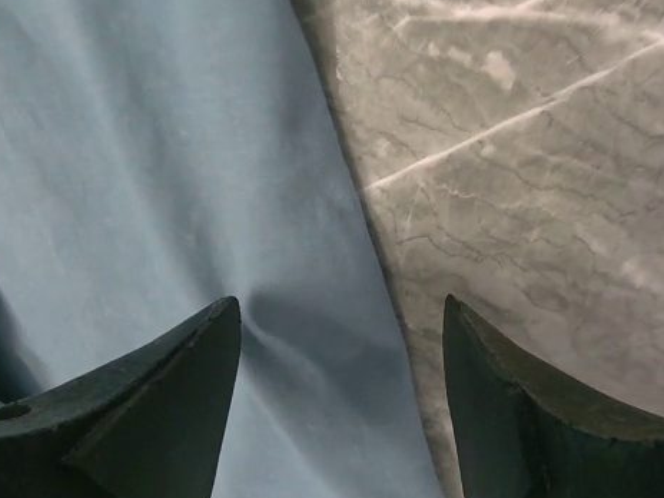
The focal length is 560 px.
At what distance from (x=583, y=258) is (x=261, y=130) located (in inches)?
3.43

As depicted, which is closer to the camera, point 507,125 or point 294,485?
point 507,125

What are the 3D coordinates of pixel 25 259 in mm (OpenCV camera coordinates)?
(-111, 4, 208)

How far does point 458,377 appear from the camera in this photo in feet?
0.400

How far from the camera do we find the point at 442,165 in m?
0.138

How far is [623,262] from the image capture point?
0.431 feet

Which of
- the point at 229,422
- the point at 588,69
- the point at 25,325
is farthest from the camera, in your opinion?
the point at 25,325

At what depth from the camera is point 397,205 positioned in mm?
147

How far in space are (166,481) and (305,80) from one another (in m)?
0.094

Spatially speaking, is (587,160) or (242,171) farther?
(242,171)

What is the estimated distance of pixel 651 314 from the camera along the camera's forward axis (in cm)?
13.4

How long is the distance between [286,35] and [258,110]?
2.1 cm

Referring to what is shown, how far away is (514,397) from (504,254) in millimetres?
65

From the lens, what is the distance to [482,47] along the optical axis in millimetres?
124

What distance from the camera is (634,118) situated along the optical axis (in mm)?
118

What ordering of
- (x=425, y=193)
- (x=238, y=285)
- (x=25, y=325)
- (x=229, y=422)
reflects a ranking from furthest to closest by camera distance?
(x=25, y=325) > (x=229, y=422) > (x=238, y=285) > (x=425, y=193)

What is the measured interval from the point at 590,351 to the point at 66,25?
0.552 ft

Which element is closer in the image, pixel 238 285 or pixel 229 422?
pixel 238 285

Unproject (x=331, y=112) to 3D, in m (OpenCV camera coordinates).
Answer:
(0.000, -0.035, 0.143)

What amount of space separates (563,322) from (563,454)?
0.298ft

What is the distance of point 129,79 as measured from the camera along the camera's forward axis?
16.1 centimetres

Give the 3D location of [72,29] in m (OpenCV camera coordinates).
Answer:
(-0.073, -0.062, 0.159)

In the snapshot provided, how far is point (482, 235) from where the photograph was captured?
142 millimetres
